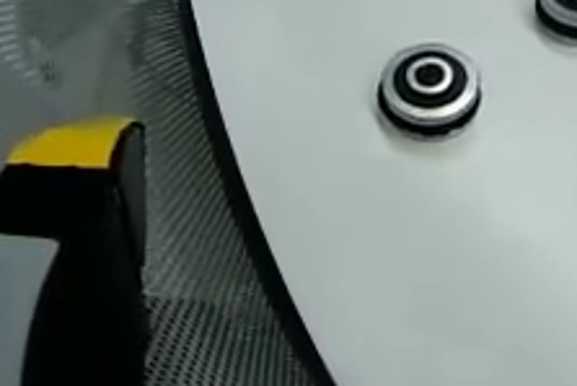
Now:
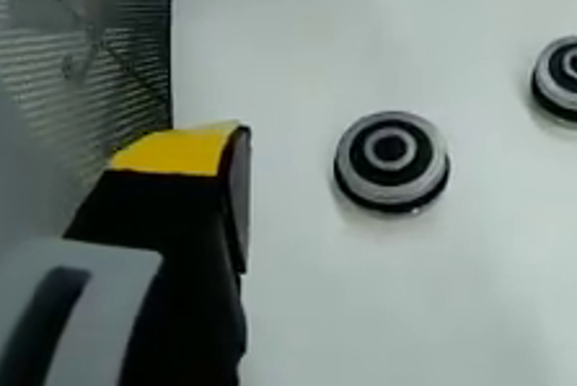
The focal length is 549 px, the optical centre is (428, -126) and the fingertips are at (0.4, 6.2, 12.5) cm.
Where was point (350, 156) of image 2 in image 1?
[394, 84]
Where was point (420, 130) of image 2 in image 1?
[453, 58]
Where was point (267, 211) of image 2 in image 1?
[318, 146]
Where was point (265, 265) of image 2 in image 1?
[311, 198]
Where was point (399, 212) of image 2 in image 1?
[440, 133]
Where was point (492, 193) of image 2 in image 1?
[515, 109]
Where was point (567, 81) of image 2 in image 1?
[569, 2]
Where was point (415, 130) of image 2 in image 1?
[449, 58]
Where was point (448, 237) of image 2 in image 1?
[486, 152]
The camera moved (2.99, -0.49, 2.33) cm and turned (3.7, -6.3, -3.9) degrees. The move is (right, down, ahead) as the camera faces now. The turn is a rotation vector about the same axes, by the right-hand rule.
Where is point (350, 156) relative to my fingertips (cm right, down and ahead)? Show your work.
In image 1: (394, 84)
Lens distortion: noticeable, but triangulation still works here
With the camera's turn undone = (394, 84) rotated by (-3.7, 6.3, 3.9) degrees = (439, 124)
Shift in x = 439 - 350 = 89 px
Pixels from centre = 439 - 428 = 11 px
Depth = (focal length · move right - pixels from centre · move ahead) / shift = (549 · 2.99 - 11 · 2.33) / 89 = (1641.51 - 25.63) / 89 = 1615.88 / 89 = 18.2 cm
Right of the camera ≈ -2.9 cm
Down from the camera ≈ 10.5 cm
Offset = (right, down, depth) - fingertips = (-2.9, 10.5, 18.2) - (0.4, 6.2, 12.5) = (-3.3, 4.3, 5.7) cm
Between the fingers? no
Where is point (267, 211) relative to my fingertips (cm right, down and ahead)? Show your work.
In image 1: (318, 146)
Lens distortion: too large to triangulate
Depth by eye ≈ 17.6 cm
Right of the camera ≈ -6.2 cm
Down from the camera ≈ 13.0 cm
Offset = (right, down, depth) - fingertips = (-6.2, 13.0, 17.6) - (0.4, 6.2, 12.5) = (-6.6, 6.8, 5.1) cm
Between the fingers? no
